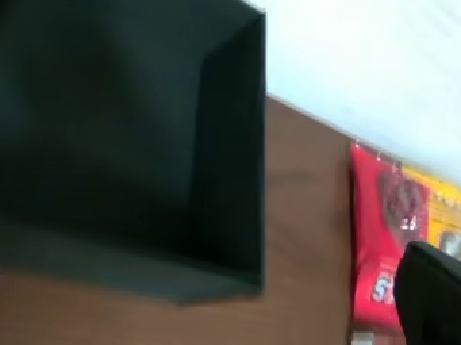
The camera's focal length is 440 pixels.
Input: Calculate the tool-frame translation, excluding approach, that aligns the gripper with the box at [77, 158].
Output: 7.3 centimetres to the left, then 8.0 centimetres down.
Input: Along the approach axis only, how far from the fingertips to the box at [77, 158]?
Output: ~16.7 centimetres.
